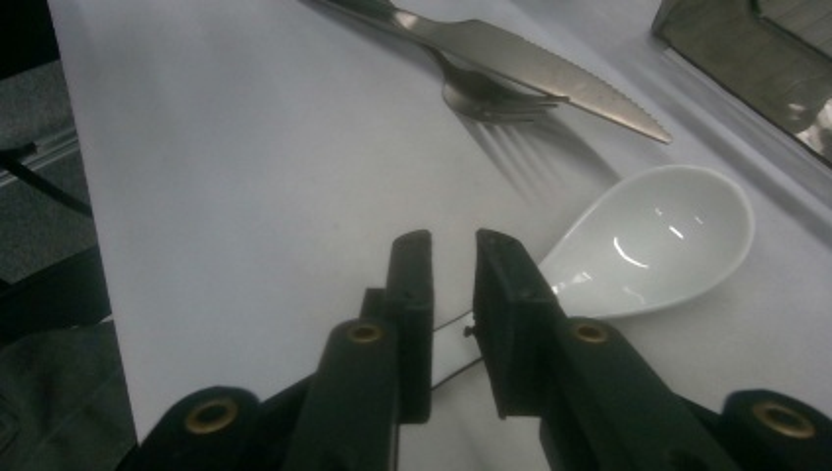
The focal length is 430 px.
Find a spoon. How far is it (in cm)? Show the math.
Location: (652, 240)
Opposite edges: (618, 185), (677, 302)
Span in the image = sqrt((677 - 618)**2 + (302 - 185)**2) = 131 px
Real span ~ 4.1 cm
Depth = focal length * real span / span in the image = 430 * 4.1 / 131 = 13.5 cm
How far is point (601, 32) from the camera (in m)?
0.19
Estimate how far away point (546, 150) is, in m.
0.17
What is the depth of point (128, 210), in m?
0.18
